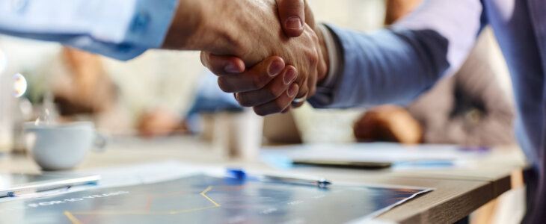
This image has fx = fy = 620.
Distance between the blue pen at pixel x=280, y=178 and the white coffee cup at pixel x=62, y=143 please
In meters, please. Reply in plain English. approx 0.301 m
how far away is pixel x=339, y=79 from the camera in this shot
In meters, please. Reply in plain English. I'd estimate 0.901 m.
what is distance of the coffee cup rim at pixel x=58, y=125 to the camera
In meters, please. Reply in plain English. I'd say 0.831 m.
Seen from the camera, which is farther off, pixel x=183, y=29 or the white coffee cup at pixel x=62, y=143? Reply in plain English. It would be the white coffee cup at pixel x=62, y=143.
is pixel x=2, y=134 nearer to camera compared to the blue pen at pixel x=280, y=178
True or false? false
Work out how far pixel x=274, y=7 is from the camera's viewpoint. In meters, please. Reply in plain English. I'd say 0.750 m.
